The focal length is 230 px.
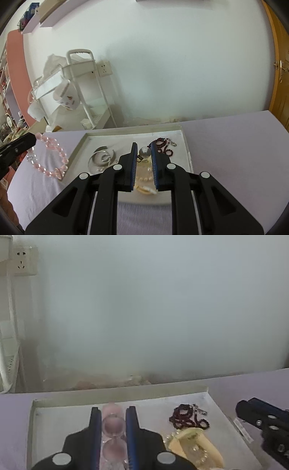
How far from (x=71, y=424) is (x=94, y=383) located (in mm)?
499

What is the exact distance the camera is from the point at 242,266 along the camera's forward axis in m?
0.77

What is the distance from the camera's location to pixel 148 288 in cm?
70.7

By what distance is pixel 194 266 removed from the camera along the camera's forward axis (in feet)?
2.36

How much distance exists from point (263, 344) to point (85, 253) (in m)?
0.88

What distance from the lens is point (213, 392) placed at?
432mm

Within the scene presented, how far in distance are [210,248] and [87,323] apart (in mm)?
478

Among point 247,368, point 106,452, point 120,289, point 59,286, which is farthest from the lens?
point 247,368

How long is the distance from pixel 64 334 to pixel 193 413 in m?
0.49

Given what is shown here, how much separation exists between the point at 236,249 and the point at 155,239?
321 millimetres

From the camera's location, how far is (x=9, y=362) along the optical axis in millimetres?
506

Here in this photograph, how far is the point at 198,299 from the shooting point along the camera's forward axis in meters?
0.78

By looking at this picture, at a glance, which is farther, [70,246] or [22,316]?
[22,316]

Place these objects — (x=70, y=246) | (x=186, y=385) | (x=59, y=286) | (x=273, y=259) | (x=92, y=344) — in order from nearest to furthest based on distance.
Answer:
(x=186, y=385) < (x=70, y=246) < (x=59, y=286) < (x=92, y=344) < (x=273, y=259)

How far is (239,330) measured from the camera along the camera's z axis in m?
0.92

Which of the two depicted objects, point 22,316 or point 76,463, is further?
point 22,316

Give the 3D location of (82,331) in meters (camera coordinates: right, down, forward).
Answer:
(-0.192, -0.068, 0.704)

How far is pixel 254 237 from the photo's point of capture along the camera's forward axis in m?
0.73

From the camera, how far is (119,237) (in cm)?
60.1

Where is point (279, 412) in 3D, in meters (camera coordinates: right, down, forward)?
(0.134, 0.056, 0.193)

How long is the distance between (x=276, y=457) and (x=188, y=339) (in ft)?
2.40

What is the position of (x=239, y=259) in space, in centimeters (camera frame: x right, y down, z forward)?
(35.7, -33.8, 75.7)
